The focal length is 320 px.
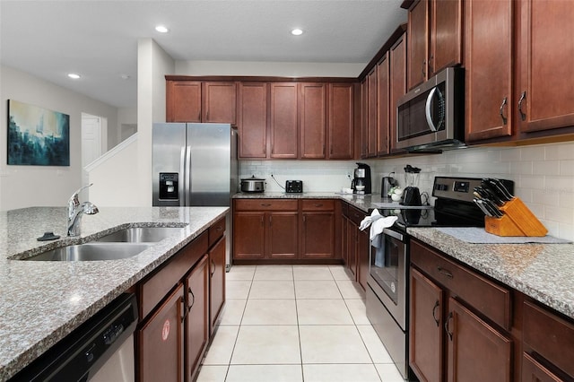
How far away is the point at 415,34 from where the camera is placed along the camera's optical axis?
2.39 metres

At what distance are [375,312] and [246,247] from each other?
201cm

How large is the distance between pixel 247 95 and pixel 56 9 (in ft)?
6.94

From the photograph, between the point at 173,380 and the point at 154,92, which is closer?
the point at 173,380

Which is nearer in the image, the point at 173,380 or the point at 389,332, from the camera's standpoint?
the point at 173,380

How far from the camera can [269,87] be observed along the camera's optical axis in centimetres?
423

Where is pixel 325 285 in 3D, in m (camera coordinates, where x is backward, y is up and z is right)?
(-3.33, -1.00, 0.40)

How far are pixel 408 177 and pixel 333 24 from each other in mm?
1803

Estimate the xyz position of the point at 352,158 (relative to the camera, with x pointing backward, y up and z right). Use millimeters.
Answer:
(-4312, 446, 899)

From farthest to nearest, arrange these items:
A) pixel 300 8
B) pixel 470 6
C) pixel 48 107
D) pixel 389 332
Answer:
pixel 48 107 > pixel 300 8 > pixel 389 332 > pixel 470 6

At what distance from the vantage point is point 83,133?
294 inches

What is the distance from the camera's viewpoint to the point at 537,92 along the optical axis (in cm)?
128

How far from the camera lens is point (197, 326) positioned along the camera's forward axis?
1.72m

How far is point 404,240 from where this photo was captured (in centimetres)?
178

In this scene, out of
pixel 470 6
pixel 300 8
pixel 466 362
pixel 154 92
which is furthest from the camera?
pixel 154 92

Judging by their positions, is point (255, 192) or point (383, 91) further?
point (255, 192)

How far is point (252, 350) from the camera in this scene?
2117 mm

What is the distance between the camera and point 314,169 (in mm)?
4602

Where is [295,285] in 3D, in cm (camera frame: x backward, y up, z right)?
(-332, -99, 9)

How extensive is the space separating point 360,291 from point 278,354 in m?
1.33

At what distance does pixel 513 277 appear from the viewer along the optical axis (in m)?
0.94

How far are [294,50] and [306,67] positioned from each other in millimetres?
488

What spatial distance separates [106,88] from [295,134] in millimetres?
4061
